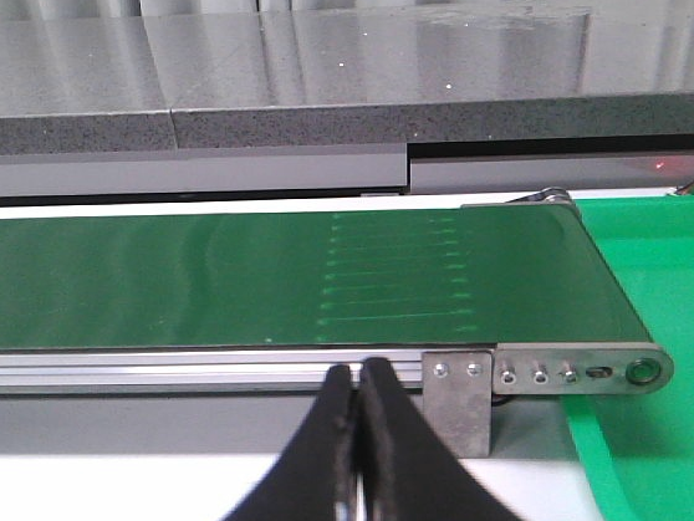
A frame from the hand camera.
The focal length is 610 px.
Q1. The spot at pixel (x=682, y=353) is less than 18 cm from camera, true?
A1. No.

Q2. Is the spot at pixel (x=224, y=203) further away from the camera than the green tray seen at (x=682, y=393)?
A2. Yes.

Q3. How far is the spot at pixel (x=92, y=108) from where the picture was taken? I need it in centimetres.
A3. About 59.3 cm.

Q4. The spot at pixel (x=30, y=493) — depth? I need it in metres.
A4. About 0.321 m.

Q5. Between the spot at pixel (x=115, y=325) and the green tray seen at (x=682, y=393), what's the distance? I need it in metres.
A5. About 0.315 m.

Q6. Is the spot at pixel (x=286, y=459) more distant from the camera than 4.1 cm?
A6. Yes.

